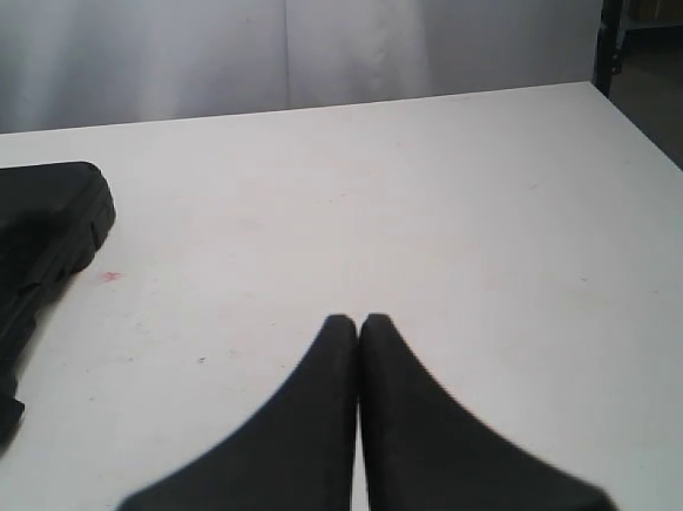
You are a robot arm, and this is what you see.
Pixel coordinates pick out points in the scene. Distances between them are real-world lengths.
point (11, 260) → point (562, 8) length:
724 mm
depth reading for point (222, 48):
780 mm
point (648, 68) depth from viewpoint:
2406 mm
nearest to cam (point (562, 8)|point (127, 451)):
Point (127, 451)
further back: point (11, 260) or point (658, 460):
Point (11, 260)
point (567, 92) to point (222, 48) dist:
448 mm
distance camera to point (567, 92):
634 mm
